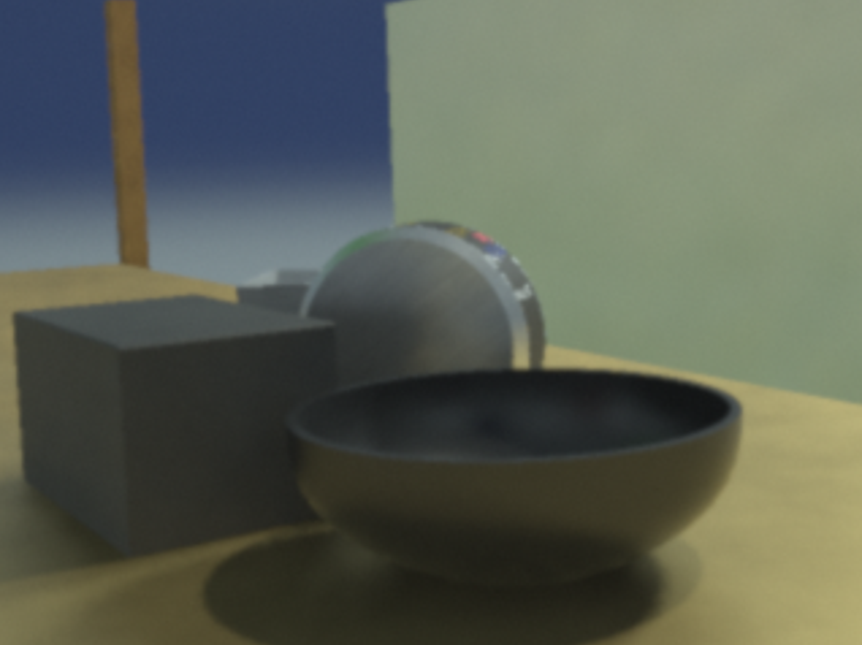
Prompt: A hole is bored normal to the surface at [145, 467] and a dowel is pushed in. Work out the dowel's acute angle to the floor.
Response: 0°.

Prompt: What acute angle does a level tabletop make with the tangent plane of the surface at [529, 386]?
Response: 86°.

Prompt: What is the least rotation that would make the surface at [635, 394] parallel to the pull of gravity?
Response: 5°.

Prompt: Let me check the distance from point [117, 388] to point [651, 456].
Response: 0.152 meters.

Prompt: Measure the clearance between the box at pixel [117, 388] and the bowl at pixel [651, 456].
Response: 0.006 meters.

